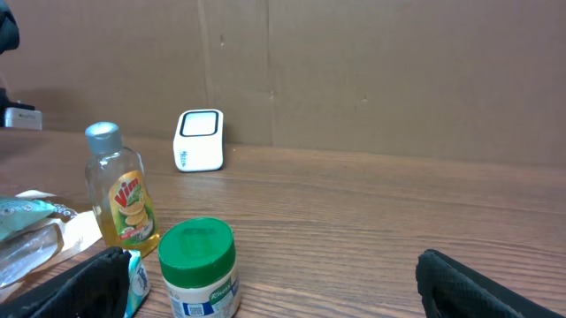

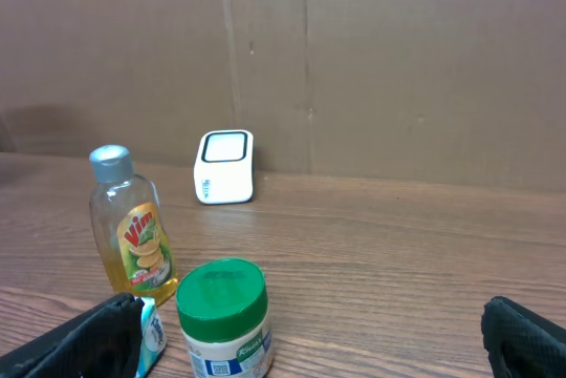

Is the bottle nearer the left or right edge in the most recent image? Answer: left
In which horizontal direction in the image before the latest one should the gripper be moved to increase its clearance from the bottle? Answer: right
